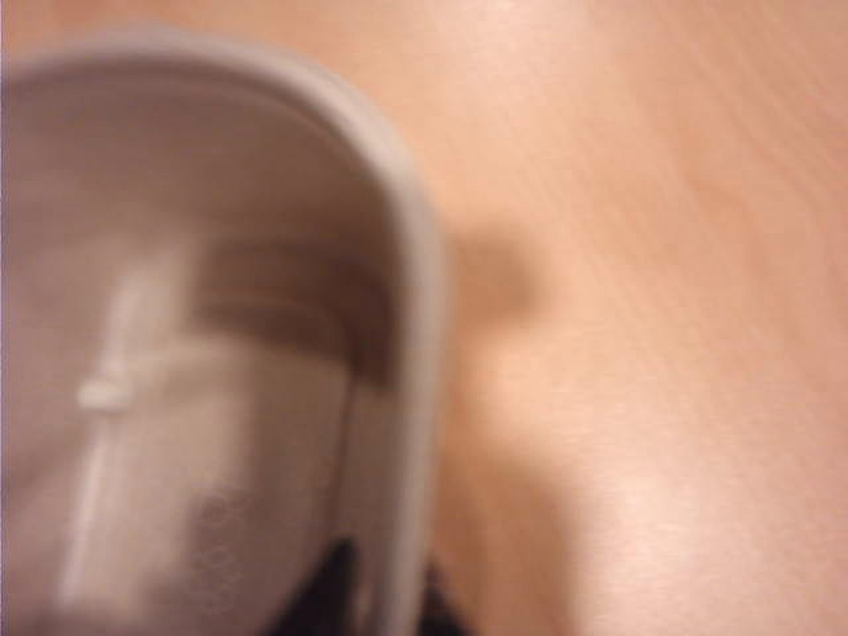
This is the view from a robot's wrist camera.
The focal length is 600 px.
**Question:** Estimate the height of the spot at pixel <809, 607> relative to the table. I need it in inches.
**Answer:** 0.0 in

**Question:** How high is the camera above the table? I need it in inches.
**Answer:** 5.9 in

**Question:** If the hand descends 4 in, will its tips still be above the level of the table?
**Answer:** No

